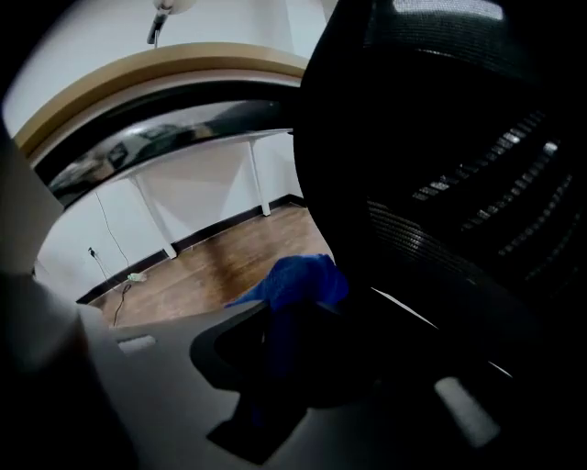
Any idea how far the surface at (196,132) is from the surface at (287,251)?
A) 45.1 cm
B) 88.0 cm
B
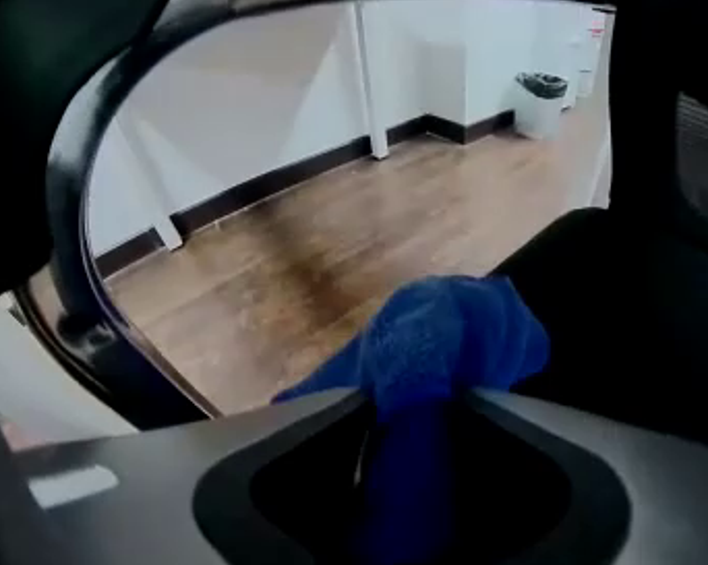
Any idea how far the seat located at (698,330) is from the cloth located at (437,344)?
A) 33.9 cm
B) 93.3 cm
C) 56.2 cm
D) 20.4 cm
D
